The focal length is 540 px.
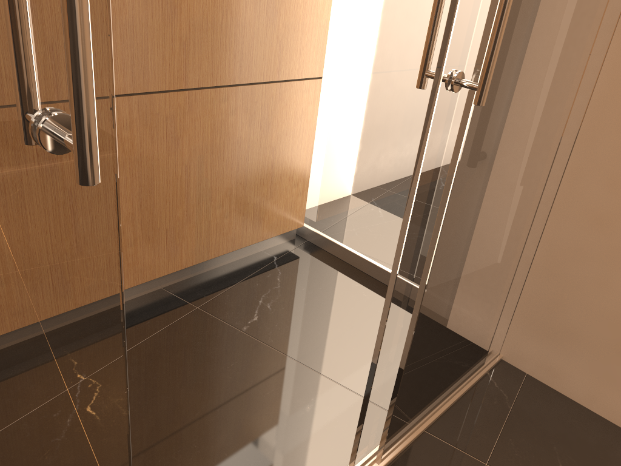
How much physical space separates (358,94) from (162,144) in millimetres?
998

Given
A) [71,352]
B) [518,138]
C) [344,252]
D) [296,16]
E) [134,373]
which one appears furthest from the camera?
[344,252]

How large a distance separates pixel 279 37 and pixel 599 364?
187cm

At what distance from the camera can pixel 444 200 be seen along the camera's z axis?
1.34 meters

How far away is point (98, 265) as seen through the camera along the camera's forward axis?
70 cm

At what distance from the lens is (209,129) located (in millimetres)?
2286

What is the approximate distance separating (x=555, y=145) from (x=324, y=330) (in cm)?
121

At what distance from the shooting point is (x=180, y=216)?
236 centimetres

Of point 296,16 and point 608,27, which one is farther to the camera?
point 296,16

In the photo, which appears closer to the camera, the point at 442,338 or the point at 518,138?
the point at 518,138

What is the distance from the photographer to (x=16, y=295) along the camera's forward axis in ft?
2.09

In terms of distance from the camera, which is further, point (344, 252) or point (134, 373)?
point (344, 252)

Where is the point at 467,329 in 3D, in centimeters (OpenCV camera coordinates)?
(54, 34, 187)

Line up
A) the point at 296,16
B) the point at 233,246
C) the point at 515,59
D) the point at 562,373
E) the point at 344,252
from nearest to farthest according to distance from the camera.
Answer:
the point at 515,59
the point at 562,373
the point at 296,16
the point at 233,246
the point at 344,252

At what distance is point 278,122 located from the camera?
2567 mm

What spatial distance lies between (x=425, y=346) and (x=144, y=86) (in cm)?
136

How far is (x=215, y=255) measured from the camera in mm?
2617

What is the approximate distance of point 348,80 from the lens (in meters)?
2.63

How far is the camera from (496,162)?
1463 millimetres

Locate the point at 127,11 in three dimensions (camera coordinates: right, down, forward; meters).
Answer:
(-0.62, -0.75, 1.83)

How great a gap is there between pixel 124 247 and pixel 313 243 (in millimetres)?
1178

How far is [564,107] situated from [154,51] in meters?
1.42

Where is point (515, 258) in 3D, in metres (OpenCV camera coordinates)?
(0.74, 0.09, 1.95)
